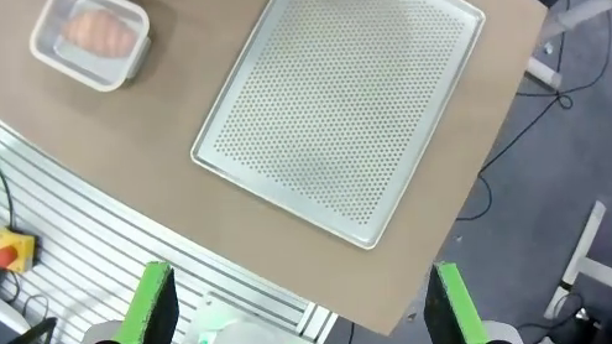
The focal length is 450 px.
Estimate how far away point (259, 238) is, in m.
0.660
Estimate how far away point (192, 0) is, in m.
0.659
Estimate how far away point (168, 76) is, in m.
0.661
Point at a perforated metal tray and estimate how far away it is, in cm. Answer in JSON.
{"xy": [325, 114], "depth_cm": 65.6}
